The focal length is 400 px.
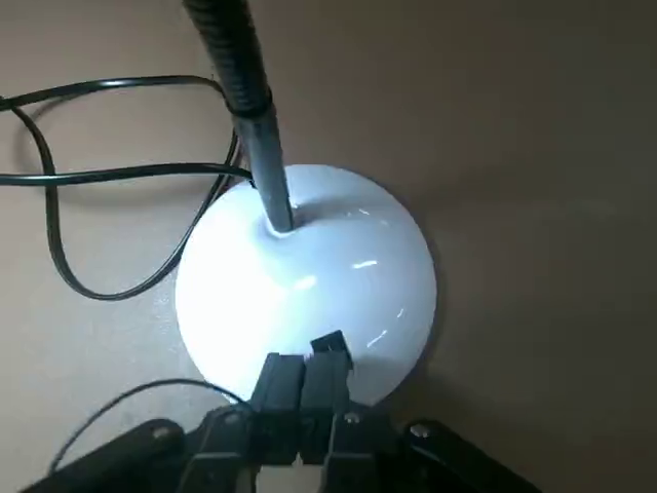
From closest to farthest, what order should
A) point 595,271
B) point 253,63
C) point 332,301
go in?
point 253,63
point 332,301
point 595,271

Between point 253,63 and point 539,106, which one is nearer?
point 253,63

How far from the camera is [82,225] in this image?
0.739 ft

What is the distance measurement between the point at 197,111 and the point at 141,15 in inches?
3.14

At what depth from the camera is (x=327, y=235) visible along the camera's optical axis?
0.211 m

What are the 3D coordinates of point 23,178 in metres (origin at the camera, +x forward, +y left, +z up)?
(0.172, 0.135, 0.032)

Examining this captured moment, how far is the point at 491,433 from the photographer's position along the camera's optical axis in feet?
0.681

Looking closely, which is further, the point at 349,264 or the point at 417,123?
the point at 417,123

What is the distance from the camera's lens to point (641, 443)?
20.8 centimetres

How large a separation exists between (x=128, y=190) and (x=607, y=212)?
283mm

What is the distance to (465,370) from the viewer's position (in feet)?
0.702

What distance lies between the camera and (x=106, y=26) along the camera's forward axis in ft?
0.830

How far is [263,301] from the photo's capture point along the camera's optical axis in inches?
8.10

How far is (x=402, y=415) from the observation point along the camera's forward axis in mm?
208

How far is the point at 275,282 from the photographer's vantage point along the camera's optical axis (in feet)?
0.677

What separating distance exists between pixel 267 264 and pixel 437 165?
0.118 meters

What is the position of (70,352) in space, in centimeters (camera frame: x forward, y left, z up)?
(21.1, 14.0, -5.5)

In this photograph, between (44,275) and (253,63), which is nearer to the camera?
(253,63)

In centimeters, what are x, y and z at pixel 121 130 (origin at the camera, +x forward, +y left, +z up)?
(23.8, 12.7, 7.2)

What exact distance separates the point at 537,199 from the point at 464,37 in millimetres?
117

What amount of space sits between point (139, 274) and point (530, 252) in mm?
223

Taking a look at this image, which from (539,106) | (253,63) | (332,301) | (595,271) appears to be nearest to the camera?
(253,63)
